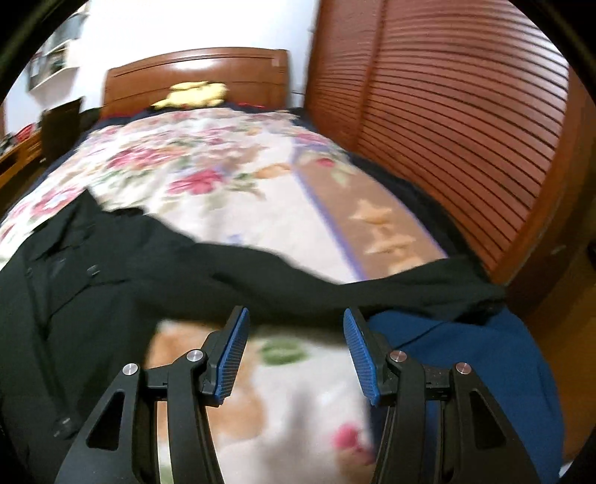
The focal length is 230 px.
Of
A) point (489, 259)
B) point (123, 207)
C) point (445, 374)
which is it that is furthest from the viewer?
point (489, 259)

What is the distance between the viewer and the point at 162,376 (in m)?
0.064

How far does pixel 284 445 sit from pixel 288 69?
189.7 cm

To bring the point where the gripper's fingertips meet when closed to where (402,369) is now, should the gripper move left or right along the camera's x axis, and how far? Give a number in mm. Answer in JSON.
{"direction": "right", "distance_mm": 35}

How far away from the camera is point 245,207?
0.994ft

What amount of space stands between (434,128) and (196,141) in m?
0.614

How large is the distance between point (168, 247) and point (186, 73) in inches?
63.94

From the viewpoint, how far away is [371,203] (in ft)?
1.047

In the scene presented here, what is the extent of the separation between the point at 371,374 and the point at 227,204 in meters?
0.284

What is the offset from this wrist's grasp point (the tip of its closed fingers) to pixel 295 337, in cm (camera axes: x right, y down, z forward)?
(-0.2, 3.0, 4.6)

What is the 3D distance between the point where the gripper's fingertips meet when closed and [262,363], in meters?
0.058

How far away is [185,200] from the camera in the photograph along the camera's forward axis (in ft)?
0.977

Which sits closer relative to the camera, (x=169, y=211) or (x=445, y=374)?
(x=445, y=374)

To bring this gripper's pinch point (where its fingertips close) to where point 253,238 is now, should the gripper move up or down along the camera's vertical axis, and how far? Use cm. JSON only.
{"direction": "up", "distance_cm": 5.4}

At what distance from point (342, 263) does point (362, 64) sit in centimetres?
86.2

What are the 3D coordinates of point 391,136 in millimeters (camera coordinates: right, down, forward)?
(288, -356, 595)

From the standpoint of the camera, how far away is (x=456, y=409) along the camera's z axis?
0.047m

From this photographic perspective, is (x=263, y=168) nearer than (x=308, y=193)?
No

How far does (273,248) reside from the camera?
0.250 metres

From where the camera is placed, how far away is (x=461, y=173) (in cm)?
39.0

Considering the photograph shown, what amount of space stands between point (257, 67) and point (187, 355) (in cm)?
177.6

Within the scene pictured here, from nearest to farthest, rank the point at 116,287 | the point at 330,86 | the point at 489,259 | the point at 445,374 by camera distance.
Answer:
1. the point at 445,374
2. the point at 116,287
3. the point at 489,259
4. the point at 330,86

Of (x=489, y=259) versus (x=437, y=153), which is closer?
(x=489, y=259)

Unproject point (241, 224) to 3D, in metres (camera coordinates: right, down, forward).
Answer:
(-0.068, -0.036, 0.275)

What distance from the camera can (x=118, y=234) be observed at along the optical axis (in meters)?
0.234

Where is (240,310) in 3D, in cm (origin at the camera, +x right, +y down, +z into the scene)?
(-2.8, 2.8, 10.8)

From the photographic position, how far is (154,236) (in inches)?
9.15
